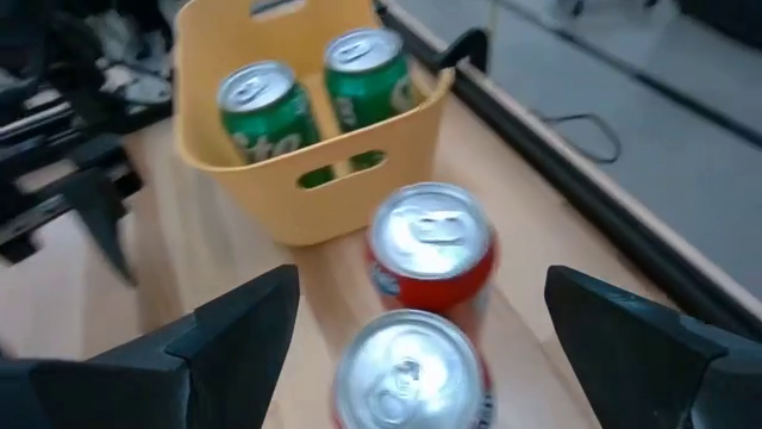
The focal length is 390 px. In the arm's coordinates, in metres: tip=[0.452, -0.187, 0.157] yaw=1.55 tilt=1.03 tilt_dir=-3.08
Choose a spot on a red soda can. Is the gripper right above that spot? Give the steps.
Red soda can: pixel (411, 380)
Spot straight below the gripper: (430, 332)
Gap right in the image ≈ -0.008 m
Gap up in the image ≈ -0.016 m
Image right, in the arm's axes = (cos(yaw), sin(yaw)) = (cos(1.55), sin(1.55)) = (0.021, 1.000)
Image up, in the arm's axes = (-sin(yaw), cos(yaw)) = (-1.000, 0.021)
Move = gap right * image right + gap up * image up = -0.008 * (0.021, 1.000) + (-0.016) * (-1.000, 0.021) = (0.016, -0.008) m
Goal = tip + move = (0.452, -0.187) + (0.016, -0.008) = (0.468, -0.195) m
Distance to move = sqrt(0.016^2 + (-0.008)^2) = 0.018 m
Lined up (within 0.02 m)? 0.018 < 0.02, so yes
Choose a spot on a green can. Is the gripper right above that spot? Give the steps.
Green can: pixel (369, 87)
Spot straight below the gripper: (430, 332)
Gap right in the image ≈ -0.028 m
Gap up in the image ≈ 0.163 m
Image right, in the arm's axes = (cos(yaw), sin(yaw)) = (cos(1.55), sin(1.55)) = (0.021, 1.000)
Image up, in the arm's axes = (-sin(yaw), cos(yaw)) = (-1.000, 0.021)
Move = gap right * image right + gap up * image up = -0.028 * (0.021, 1.000) + 0.163 * (-1.000, 0.021) = (-0.164, -0.025) m
Goal = tip + move = (0.452, -0.187) + (-0.164, -0.025) = (0.288, -0.212) m
Distance to move = sqrt((-0.164)^2 + (-0.025)^2) = 0.166 m
Lined up (within 0.02 m)? 0.166 >= 0.02, so no
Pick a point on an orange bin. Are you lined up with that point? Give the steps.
Orange bin: pixel (229, 37)
Spot straight below the gripper: (430, 332)
Gap right in the image ≈ -0.193 m
Gap up in the image ≈ 0.348 m
Image right, in the arm's axes = (cos(yaw), sin(yaw)) = (cos(1.55), sin(1.55)) = (0.021, 1.000)
Image up, in the arm's axes = (-sin(yaw), cos(yaw)) = (-1.000, 0.021)
Move = gap right * image right + gap up * image up = -0.193 * (0.021, 1.000) + 0.348 * (-1.000, 0.021) = (-0.352, -0.186) m
Goal = tip + move = (0.452, -0.187) + (-0.352, -0.186) = (0.100, -0.373) m
Distance to move = sqrt((-0.352)^2 + (-0.186)^2) = 0.398 m
Lined up (within 0.02 m)? 0.398 >= 0.02, so no
